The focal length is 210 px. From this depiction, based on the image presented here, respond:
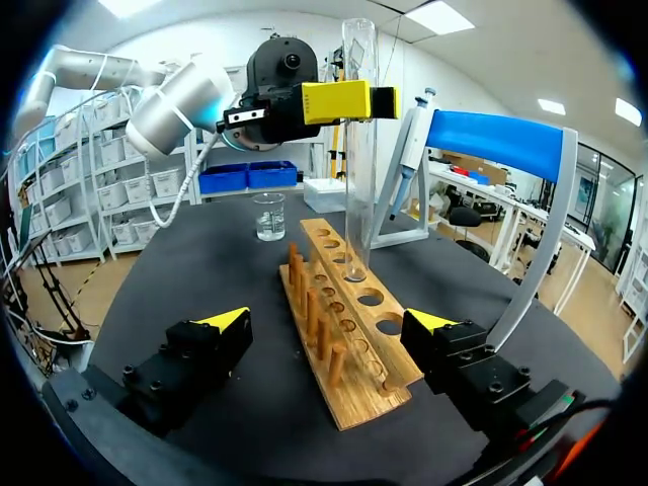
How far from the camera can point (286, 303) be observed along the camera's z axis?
0.27 m

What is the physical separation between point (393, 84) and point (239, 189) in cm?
232.9

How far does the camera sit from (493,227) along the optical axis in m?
2.73

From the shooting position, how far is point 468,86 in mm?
2519

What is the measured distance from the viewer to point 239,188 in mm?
1626

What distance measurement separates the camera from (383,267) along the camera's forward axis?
0.35 m

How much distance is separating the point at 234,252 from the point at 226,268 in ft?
0.17

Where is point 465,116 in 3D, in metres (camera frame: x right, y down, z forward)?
(0.195, -0.171, 0.223)

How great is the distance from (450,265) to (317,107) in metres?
0.36

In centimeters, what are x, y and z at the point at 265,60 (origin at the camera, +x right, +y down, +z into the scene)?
(-5.8, -16.3, 14.0)

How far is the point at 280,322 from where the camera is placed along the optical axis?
236 millimetres

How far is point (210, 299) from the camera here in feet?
0.84

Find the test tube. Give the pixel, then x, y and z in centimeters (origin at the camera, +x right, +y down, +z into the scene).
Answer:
(359, 142), at (2.1, -6.4, 13.4)

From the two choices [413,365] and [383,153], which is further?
[383,153]

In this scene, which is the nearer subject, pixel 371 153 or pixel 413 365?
pixel 413 365

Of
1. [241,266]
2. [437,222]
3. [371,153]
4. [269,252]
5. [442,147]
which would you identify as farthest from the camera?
[437,222]

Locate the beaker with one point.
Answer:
(268, 215)

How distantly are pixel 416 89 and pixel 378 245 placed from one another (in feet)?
10.06

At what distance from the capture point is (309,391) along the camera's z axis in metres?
0.16
